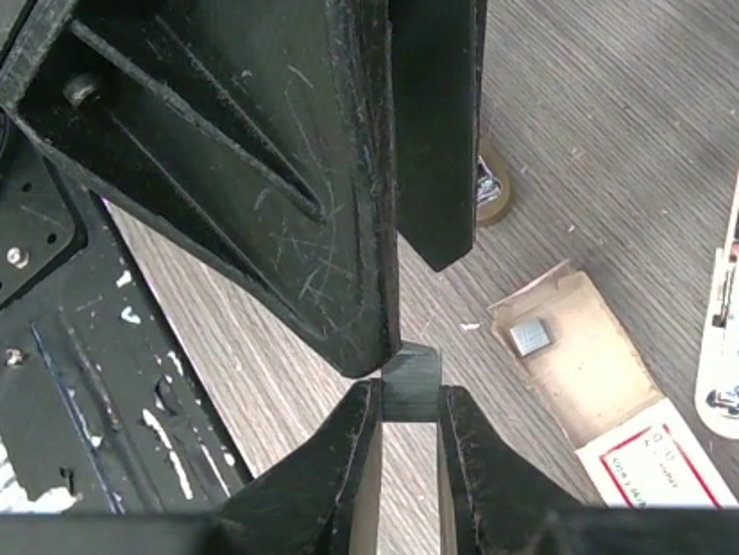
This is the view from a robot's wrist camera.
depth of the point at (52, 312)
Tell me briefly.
Close to 0.375 m.
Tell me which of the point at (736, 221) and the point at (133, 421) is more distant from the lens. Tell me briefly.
The point at (133, 421) is further away.
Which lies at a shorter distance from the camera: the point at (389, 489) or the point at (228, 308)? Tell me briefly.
The point at (389, 489) is closest.
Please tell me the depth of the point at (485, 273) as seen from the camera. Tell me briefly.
Approximately 0.293 m.
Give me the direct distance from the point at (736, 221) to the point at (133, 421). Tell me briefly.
Straight line: 0.274 m.
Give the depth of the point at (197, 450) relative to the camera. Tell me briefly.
About 0.320 m.
